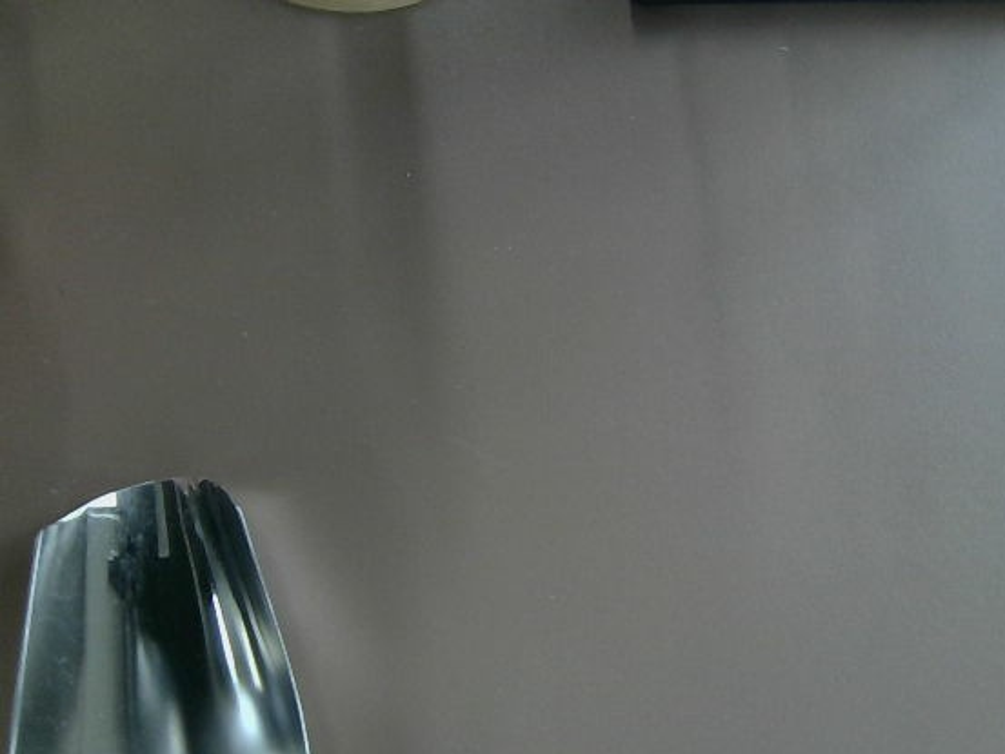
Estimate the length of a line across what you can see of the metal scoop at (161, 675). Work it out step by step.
True size ≈ 8.7 cm
Edges: (19, 675), (291, 675)
Size in pixels = 291 - 19 = 272 px
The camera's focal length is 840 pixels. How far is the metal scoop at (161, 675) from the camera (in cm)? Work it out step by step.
Depth = focal length · true size / size in pixels = 840 · 8.7 / 272 = 26.9 cm
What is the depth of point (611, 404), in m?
0.31
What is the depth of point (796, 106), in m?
0.31
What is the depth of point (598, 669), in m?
0.31
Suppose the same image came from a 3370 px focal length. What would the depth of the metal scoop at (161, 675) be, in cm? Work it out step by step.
Depth = focal length · true size / size in pixels = 3370 · 8.7 / 272 = 107.8 cm
